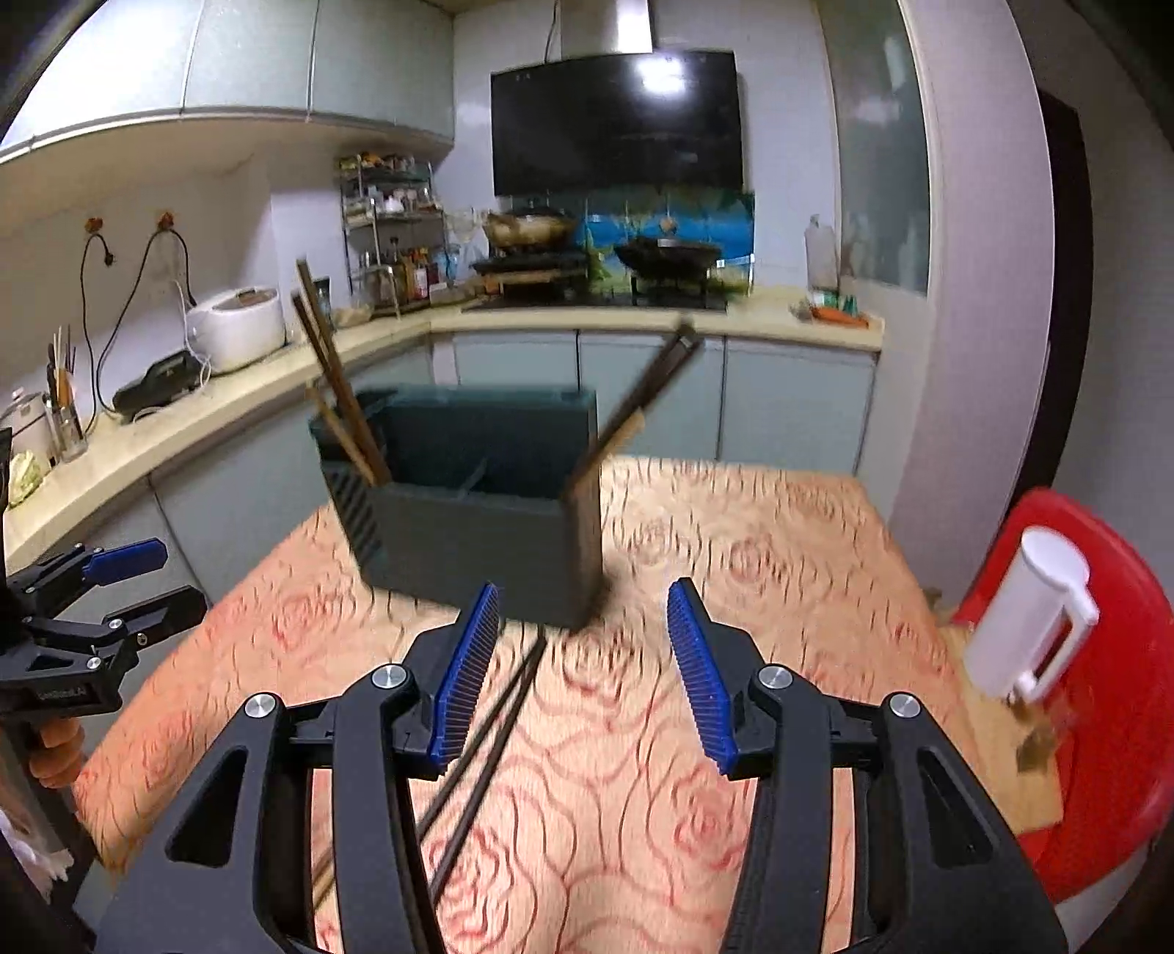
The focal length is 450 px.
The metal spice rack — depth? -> About 1102 mm from the camera.
